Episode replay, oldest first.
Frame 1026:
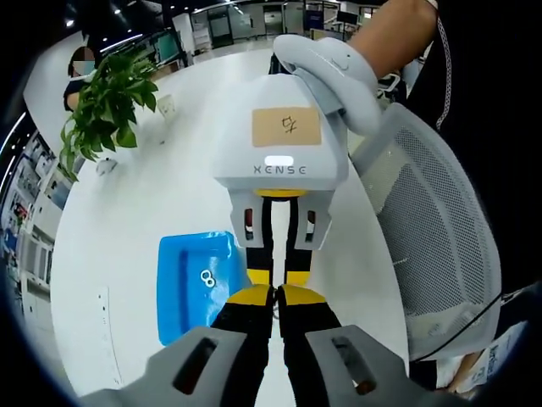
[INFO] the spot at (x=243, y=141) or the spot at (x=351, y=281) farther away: The spot at (x=351, y=281)
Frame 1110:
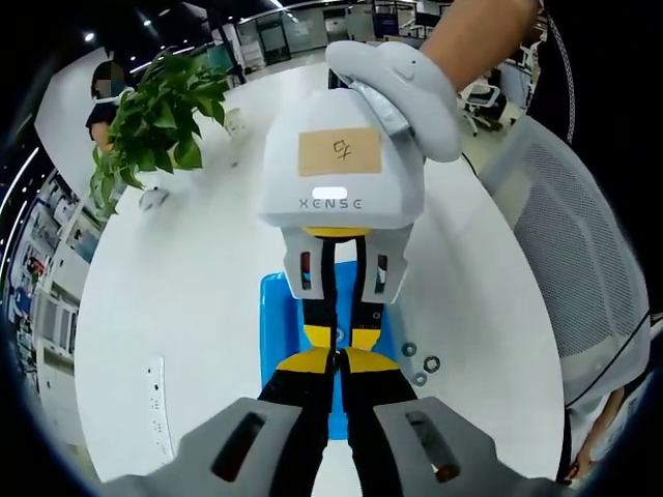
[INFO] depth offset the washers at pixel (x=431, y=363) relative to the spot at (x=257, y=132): -13 inches
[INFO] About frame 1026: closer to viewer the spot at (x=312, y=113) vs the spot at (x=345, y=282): The spot at (x=312, y=113)
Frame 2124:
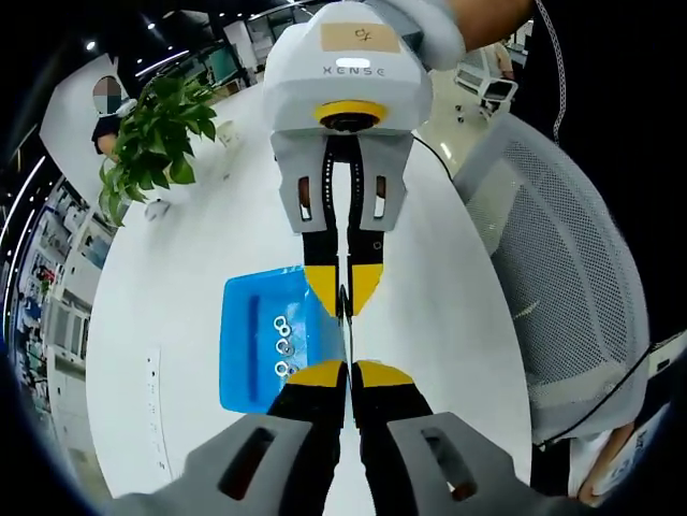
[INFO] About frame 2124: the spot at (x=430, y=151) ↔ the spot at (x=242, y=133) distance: 24 inches
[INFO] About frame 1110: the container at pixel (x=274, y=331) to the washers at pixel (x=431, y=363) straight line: 7 inches
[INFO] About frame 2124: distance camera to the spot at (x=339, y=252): 13 inches
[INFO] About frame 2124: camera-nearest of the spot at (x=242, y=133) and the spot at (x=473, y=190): The spot at (x=473, y=190)
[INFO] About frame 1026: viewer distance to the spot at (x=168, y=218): 12 inches
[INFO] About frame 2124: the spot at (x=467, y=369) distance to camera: 8 inches
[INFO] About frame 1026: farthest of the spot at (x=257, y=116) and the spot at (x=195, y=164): The spot at (x=195, y=164)
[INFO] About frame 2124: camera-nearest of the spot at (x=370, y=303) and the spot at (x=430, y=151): The spot at (x=370, y=303)
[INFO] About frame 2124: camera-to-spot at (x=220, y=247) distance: 15 inches
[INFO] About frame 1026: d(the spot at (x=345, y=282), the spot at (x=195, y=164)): 15 inches
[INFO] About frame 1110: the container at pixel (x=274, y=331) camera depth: 8 inches
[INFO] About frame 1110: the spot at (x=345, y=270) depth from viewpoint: 9 inches
